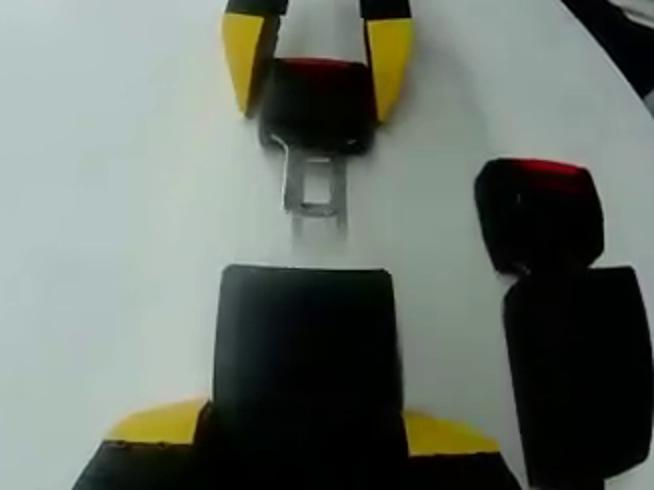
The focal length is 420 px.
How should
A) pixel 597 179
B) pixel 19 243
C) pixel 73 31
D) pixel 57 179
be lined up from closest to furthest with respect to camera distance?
pixel 19 243 → pixel 57 179 → pixel 597 179 → pixel 73 31

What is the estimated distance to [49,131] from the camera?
189mm

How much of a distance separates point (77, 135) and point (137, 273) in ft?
0.31

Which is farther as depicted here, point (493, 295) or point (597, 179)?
point (597, 179)

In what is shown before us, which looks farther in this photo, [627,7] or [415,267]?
[627,7]

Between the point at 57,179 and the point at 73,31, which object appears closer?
the point at 57,179

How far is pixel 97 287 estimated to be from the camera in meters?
0.15

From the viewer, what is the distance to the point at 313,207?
0.17 metres

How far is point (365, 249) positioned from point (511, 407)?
0.08 metres

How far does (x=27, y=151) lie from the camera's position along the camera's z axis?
0.593 ft

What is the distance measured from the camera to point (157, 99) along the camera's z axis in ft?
0.68

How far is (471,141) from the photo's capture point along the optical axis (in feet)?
0.68

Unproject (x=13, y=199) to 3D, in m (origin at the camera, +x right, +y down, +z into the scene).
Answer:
(-0.152, -0.020, 0.164)

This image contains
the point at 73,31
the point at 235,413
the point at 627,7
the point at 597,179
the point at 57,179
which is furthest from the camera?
the point at 627,7

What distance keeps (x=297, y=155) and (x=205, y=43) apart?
0.397ft

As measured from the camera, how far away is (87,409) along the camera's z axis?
12.3cm

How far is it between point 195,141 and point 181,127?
14 mm

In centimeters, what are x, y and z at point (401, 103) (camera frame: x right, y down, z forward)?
(4.1, -7.6, 21.7)

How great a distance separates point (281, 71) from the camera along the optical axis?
0.599 feet

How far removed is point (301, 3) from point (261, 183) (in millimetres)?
174

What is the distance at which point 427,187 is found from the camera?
187mm

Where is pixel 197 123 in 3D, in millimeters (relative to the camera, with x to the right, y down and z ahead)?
(-64, -60, 198)

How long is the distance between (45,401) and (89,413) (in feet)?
0.06
